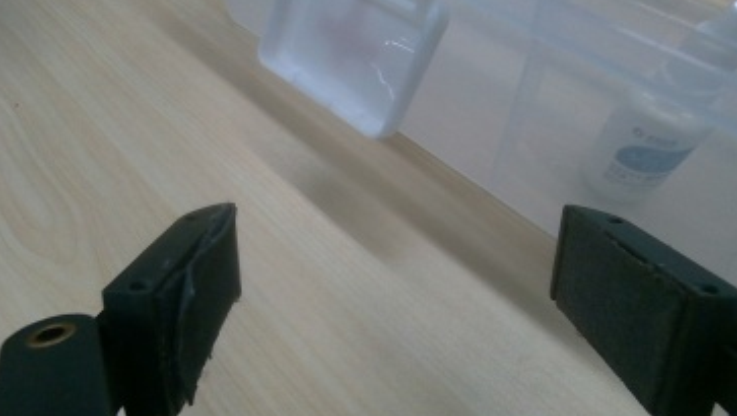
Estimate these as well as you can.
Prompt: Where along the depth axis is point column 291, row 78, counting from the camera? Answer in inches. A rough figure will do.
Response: About 7 inches from the camera.

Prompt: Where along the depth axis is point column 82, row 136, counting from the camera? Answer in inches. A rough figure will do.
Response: About 9 inches from the camera.

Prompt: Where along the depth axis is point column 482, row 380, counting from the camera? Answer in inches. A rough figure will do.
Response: About 6 inches from the camera.

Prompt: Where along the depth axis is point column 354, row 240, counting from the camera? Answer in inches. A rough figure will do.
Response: About 8 inches from the camera.

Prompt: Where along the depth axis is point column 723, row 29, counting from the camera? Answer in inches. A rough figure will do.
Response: About 5 inches from the camera.

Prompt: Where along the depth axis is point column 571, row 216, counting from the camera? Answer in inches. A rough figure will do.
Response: About 4 inches from the camera.

